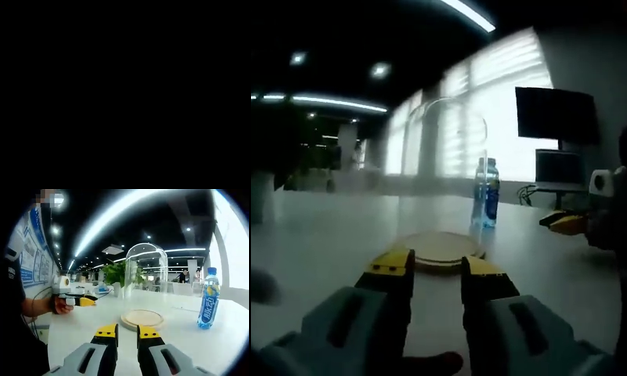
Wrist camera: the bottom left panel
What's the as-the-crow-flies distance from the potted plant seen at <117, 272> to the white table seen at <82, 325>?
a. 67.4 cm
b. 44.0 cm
b
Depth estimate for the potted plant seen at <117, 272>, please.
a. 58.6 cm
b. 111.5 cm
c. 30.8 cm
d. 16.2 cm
a
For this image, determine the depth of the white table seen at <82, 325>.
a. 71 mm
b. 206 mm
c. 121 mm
b
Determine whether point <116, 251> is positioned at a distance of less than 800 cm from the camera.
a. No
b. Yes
b
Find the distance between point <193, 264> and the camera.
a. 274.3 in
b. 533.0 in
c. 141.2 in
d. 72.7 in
c
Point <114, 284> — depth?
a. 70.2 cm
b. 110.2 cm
a
